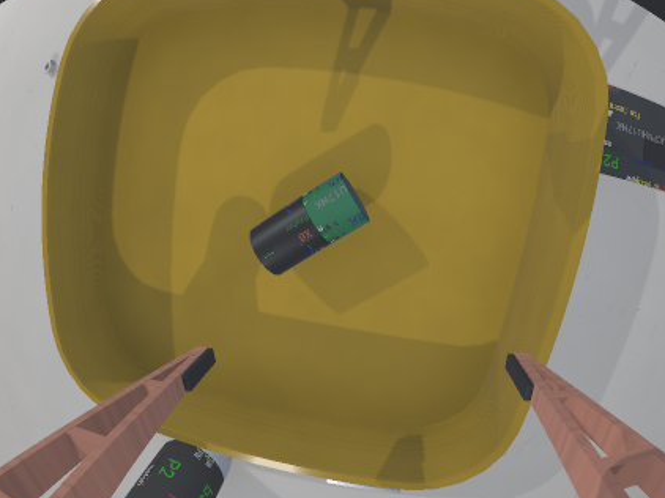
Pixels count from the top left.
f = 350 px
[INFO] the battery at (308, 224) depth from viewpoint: 148 mm.
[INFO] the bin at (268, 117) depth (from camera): 169 mm.
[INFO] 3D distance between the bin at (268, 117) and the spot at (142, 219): 96 mm.
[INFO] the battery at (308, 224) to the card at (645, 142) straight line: 194 mm.
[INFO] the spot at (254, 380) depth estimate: 196 mm.
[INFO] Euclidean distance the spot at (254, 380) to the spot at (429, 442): 108 mm.
